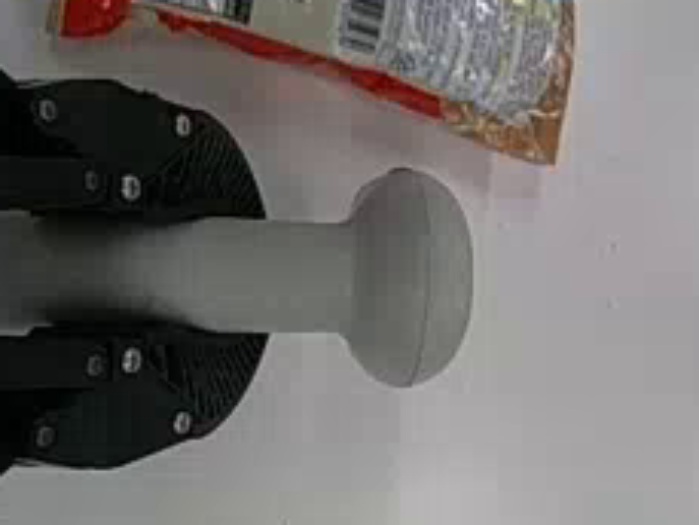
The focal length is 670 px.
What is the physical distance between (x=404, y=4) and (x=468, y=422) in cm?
19.0

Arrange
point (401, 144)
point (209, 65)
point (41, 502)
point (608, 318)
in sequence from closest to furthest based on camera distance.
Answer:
1. point (41, 502)
2. point (209, 65)
3. point (401, 144)
4. point (608, 318)

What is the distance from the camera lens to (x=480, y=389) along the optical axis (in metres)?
0.320

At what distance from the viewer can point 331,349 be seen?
28.4cm

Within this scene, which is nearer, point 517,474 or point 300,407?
point 300,407

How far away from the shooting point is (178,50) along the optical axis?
0.265m

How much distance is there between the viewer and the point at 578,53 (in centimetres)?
37.4

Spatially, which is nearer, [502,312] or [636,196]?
[502,312]

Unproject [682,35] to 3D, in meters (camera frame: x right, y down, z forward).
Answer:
(0.231, -0.160, 0.430)

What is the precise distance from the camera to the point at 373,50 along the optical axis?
0.834 feet

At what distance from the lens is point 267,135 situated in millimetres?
278

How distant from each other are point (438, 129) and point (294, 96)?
0.242 ft

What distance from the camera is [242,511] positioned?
0.866 feet

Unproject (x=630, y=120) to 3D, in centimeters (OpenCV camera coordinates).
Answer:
(17.6, -9.0, 39.4)

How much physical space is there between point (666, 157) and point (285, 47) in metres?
0.283

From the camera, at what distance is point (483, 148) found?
13.12 inches

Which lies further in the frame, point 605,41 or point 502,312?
point 605,41

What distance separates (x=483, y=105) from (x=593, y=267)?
0.135m

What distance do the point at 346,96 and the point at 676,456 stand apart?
0.995ft

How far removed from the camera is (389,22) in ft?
0.840

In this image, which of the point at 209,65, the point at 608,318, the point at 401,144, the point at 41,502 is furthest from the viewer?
the point at 608,318

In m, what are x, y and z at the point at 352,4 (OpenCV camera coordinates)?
(0.002, -0.096, 0.250)

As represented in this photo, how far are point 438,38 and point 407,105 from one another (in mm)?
33
